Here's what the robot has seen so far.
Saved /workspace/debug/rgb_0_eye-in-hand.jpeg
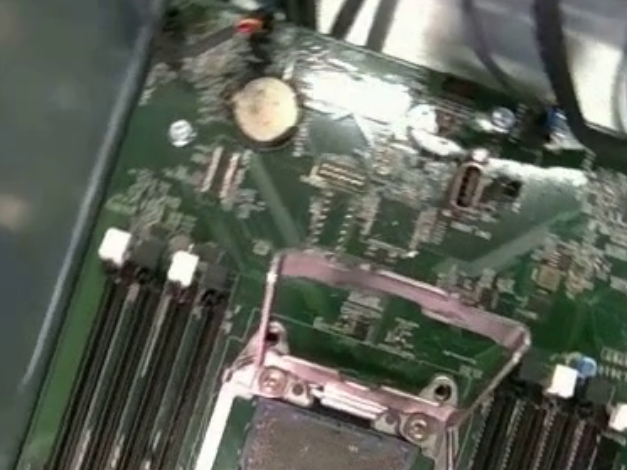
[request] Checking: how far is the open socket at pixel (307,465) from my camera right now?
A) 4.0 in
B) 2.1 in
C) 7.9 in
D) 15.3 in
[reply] C
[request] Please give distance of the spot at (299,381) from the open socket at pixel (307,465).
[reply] 1.0 in.
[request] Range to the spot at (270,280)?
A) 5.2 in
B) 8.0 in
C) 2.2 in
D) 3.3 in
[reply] B
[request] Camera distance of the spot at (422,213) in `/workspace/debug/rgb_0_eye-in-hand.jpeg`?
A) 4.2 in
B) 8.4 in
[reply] B
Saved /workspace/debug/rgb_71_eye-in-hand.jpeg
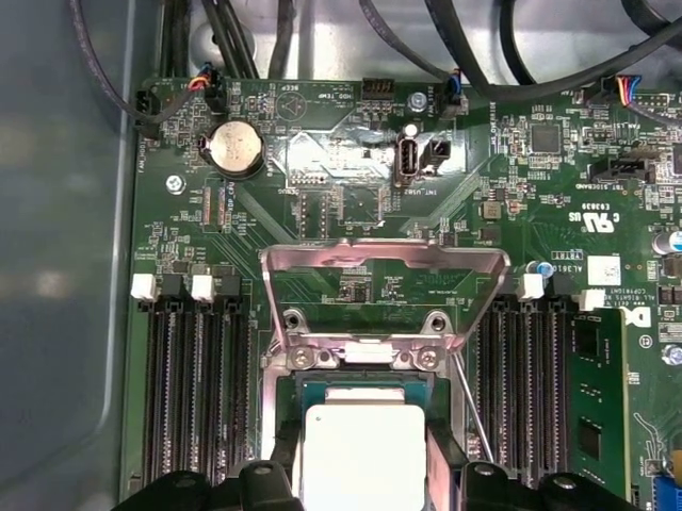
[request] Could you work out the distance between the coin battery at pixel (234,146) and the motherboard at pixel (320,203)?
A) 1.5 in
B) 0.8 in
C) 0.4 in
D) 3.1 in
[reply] A
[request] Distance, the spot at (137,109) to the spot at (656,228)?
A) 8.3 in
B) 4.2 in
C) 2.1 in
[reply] A
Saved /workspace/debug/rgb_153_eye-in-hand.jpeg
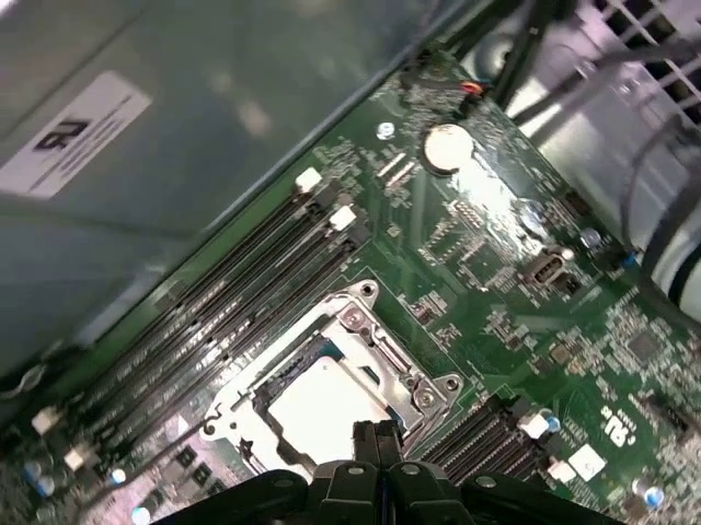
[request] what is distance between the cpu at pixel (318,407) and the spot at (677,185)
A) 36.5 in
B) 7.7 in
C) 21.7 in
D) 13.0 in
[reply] B
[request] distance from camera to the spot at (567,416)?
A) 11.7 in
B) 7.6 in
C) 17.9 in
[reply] B
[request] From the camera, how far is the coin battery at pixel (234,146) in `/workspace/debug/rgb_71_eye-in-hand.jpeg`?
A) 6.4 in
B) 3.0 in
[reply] A
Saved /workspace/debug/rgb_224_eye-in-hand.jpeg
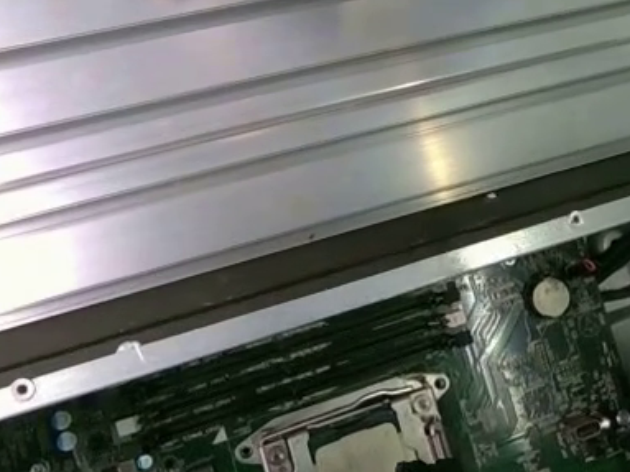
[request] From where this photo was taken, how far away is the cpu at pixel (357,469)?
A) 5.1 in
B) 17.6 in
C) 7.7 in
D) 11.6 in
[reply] D
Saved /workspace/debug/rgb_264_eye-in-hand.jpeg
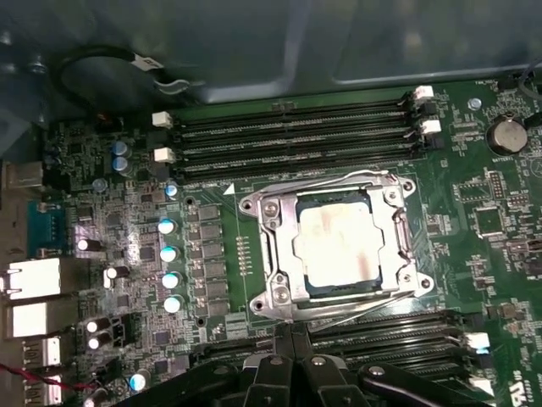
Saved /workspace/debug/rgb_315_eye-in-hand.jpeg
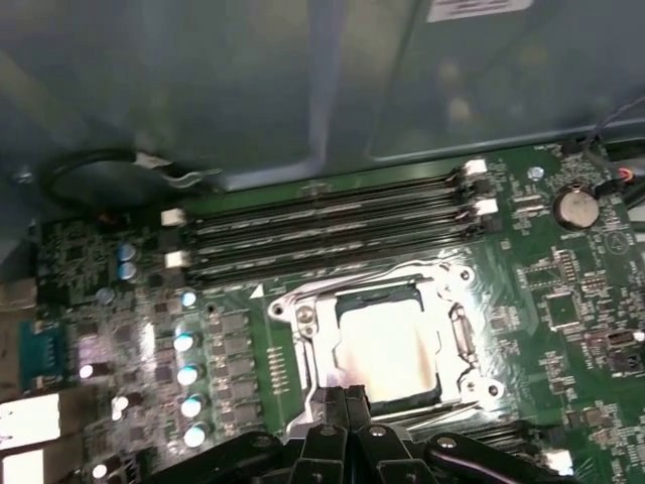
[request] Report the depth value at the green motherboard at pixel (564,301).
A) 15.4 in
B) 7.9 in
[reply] B
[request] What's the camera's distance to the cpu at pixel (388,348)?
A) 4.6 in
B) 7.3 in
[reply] B
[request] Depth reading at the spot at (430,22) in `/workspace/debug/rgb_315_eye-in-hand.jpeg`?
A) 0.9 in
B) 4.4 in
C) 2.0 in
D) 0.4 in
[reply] B
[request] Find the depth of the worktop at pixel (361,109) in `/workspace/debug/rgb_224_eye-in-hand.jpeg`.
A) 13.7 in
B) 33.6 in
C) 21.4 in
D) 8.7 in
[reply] A
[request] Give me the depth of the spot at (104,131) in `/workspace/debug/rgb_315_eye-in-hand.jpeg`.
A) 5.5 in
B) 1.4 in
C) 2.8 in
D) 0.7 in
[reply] A
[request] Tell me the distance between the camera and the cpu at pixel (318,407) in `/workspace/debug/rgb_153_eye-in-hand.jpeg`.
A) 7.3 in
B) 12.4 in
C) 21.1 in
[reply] A
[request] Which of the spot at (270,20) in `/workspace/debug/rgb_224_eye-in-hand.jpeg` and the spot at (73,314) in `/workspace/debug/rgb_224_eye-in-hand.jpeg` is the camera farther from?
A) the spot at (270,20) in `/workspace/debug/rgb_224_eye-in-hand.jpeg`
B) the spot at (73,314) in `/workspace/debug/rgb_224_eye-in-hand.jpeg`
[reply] A
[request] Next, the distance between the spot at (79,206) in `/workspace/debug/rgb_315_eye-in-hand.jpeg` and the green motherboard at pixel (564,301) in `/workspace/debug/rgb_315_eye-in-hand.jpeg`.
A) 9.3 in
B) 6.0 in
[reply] A
